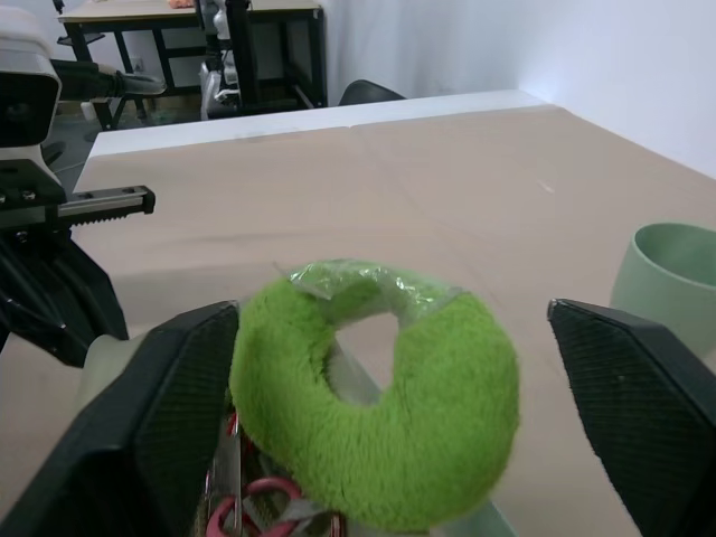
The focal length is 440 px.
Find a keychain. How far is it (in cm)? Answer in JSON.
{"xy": [379, 413], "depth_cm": 9.6}
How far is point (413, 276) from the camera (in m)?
0.098
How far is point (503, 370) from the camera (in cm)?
9.3
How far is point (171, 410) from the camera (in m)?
0.066
